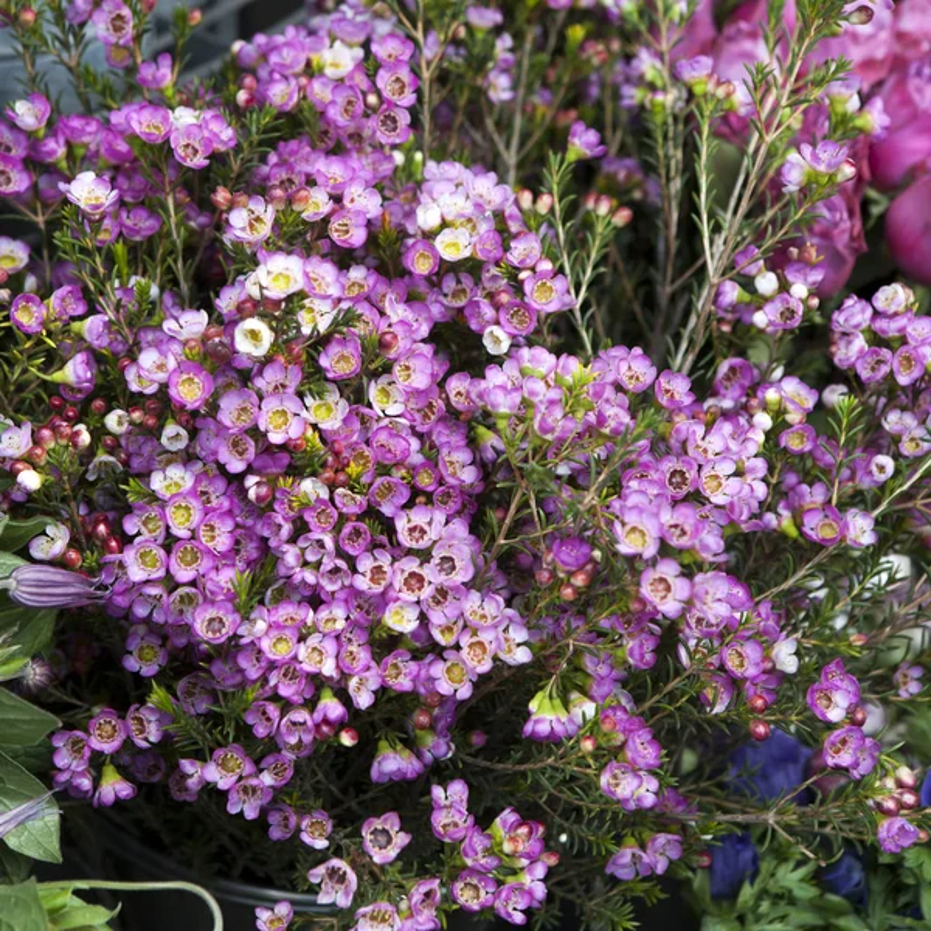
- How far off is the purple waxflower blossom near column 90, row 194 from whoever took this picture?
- It's roughly 23.9in from the lens.
